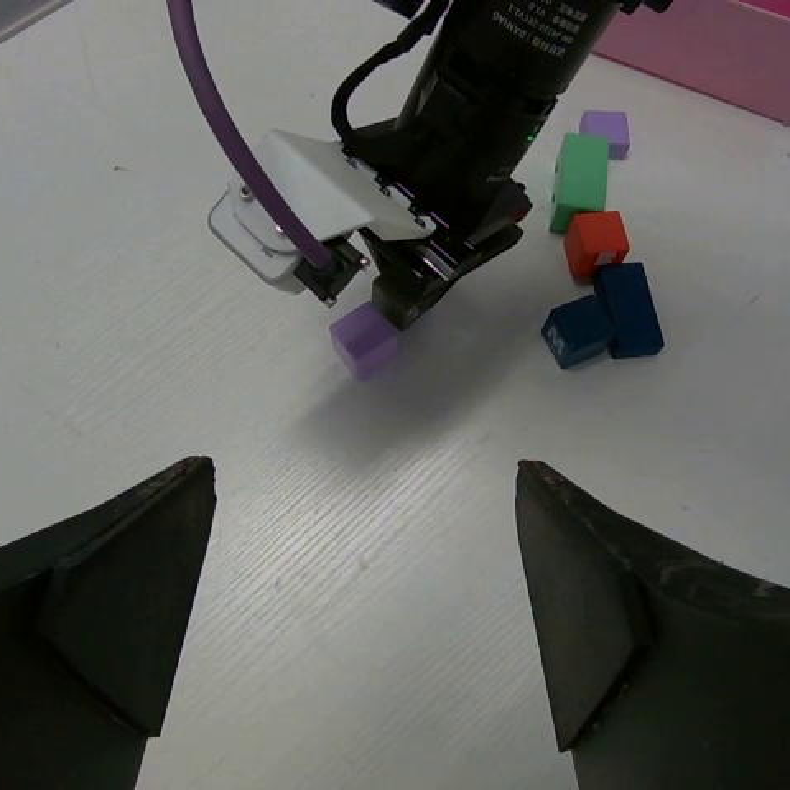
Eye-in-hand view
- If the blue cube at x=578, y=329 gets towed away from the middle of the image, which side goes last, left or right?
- Left
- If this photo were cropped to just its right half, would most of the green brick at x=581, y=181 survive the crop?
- Yes
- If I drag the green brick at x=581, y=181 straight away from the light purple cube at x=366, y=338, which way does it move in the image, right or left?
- Right
